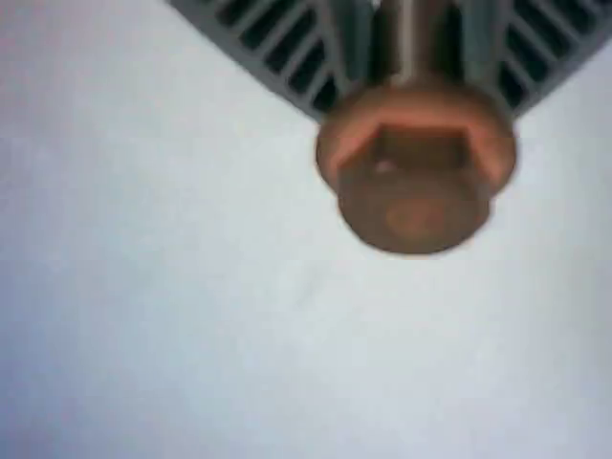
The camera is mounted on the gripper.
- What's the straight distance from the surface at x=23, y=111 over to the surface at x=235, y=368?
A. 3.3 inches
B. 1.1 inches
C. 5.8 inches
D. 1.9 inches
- C
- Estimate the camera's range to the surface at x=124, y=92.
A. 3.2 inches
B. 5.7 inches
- B
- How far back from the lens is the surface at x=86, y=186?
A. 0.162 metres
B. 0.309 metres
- A
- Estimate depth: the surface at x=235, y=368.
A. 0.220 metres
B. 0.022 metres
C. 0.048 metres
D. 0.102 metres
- A
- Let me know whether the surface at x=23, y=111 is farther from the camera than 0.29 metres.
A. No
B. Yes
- A
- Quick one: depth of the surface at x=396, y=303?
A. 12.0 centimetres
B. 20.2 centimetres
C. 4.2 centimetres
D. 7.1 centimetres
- B
